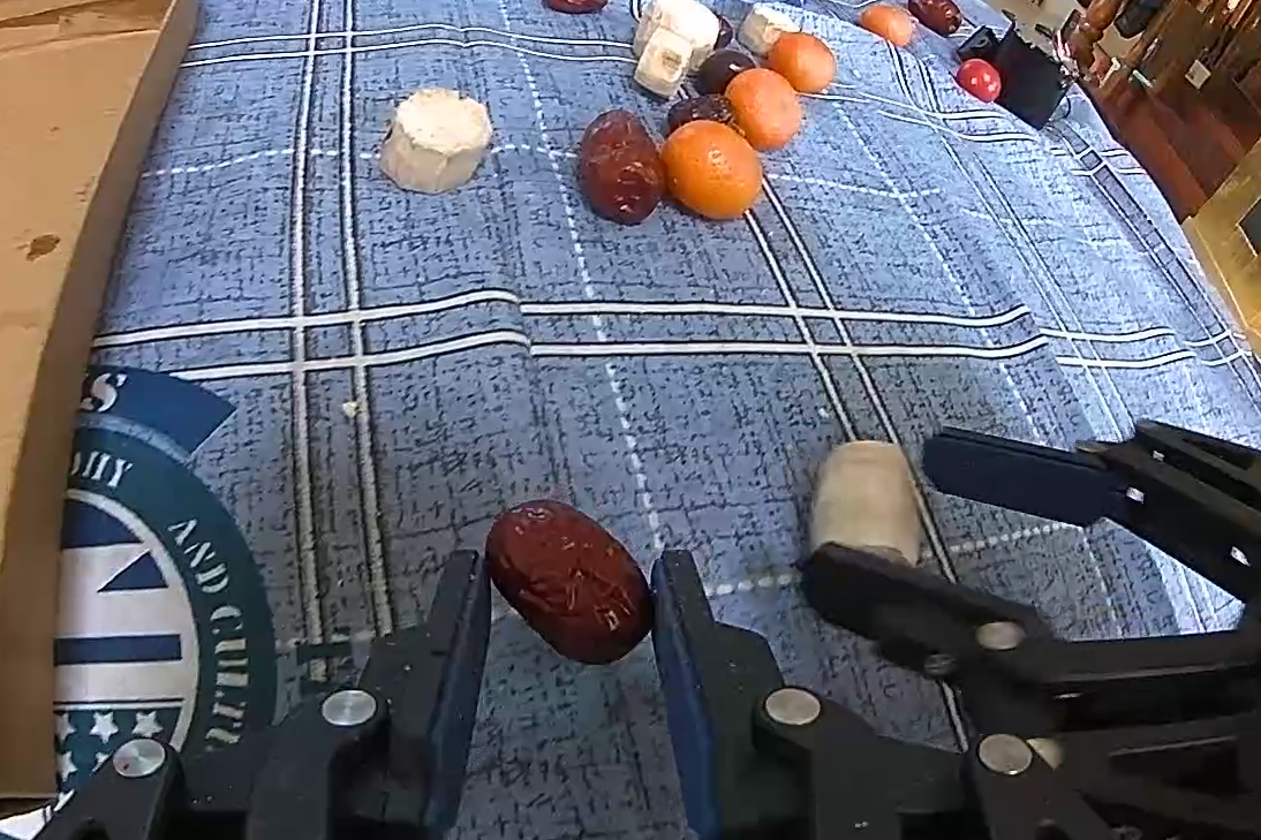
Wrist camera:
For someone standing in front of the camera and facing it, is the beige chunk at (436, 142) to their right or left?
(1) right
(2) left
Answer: (1)
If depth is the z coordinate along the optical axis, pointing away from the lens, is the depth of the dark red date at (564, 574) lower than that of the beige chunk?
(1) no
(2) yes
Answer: (2)
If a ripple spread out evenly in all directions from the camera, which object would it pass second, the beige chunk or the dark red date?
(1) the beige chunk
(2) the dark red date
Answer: (1)
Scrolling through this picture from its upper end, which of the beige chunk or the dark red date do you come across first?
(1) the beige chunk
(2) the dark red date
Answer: (1)
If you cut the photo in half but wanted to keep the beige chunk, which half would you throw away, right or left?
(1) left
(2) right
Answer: (2)
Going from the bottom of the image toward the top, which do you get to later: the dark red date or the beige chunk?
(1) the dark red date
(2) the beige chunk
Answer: (2)
